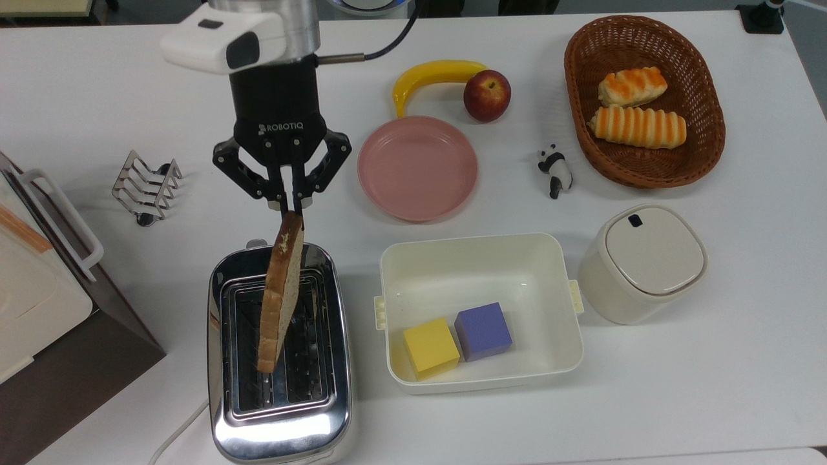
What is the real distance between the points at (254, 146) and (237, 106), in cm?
4.1
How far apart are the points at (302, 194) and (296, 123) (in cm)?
7.3
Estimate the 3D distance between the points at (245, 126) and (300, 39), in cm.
10.1
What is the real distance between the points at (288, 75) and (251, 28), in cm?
5.5
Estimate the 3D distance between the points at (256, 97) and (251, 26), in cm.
6.8
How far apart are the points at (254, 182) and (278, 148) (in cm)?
4.2
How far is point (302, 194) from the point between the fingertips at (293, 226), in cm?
4.6
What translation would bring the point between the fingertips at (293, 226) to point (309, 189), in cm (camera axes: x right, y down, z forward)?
2.1, -3.6, -2.6
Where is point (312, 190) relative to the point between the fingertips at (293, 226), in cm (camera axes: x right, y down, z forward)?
2.4, -3.6, -2.5
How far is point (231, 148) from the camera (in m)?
0.531
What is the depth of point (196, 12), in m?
0.452
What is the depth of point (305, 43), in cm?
47.0
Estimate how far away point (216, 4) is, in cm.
44.6
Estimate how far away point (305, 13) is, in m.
0.458
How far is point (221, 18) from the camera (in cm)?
43.6
